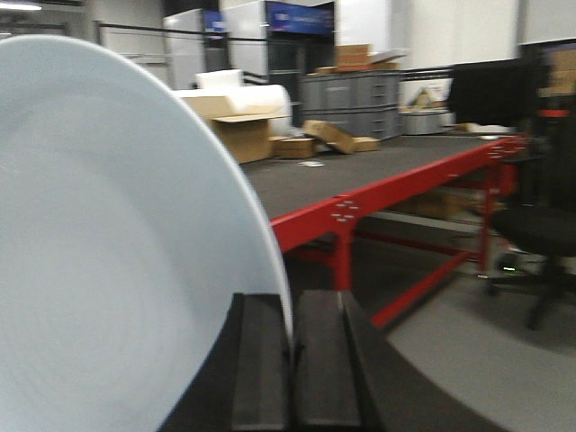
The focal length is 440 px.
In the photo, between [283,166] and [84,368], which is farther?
[283,166]

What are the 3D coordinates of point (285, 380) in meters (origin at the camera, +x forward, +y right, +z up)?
(0.086, 0.000, -0.035)

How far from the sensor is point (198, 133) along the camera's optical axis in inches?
5.19

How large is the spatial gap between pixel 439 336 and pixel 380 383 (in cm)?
208.1

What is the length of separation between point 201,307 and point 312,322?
60mm

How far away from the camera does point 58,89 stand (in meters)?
0.159

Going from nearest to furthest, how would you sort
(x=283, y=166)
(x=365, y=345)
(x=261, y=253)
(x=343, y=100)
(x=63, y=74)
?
(x=365, y=345) → (x=261, y=253) → (x=63, y=74) → (x=283, y=166) → (x=343, y=100)

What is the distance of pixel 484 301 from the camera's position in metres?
2.229

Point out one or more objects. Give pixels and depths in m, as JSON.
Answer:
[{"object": "pale blue-white plate", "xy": [118, 244], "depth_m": 0.163}]

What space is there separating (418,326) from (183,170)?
2.109 m

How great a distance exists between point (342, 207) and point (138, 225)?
4.316ft

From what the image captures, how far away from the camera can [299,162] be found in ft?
7.136

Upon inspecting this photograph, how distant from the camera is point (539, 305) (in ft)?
6.546

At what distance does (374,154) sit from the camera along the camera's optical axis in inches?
87.76

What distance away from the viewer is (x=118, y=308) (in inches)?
6.48

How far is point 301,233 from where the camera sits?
1322 millimetres

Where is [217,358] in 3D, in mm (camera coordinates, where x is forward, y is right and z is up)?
(90, -14, -32)

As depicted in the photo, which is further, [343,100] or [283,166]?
[343,100]
